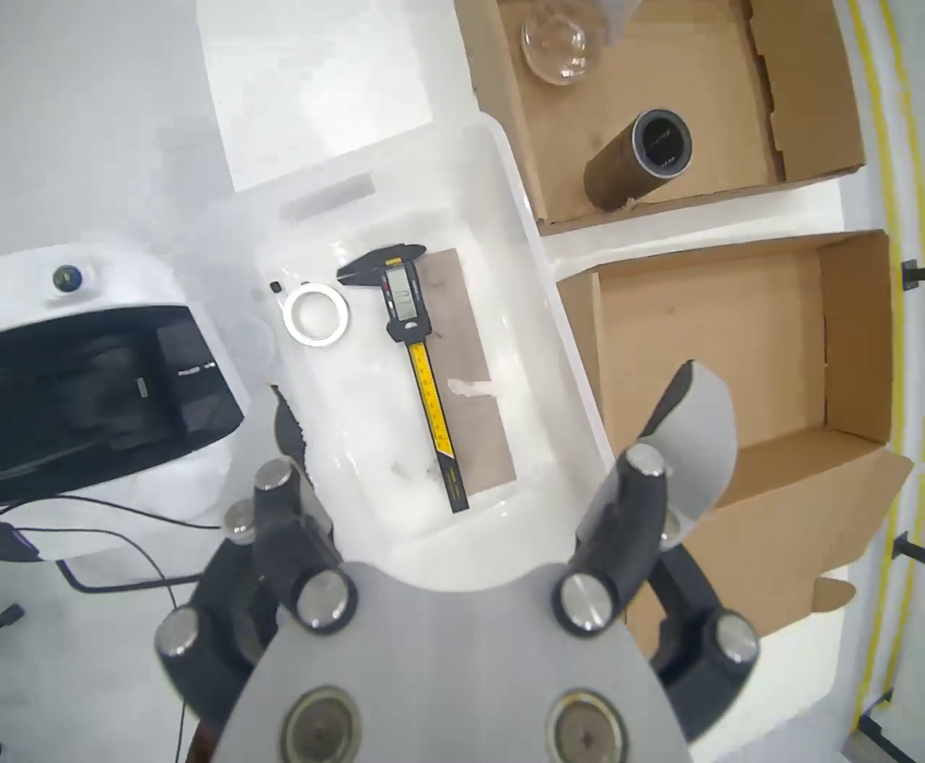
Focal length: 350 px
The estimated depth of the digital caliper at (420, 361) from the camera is 11.3 in.
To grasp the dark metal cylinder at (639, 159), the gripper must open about 2.0 in.
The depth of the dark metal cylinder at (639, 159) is 9.1 in.
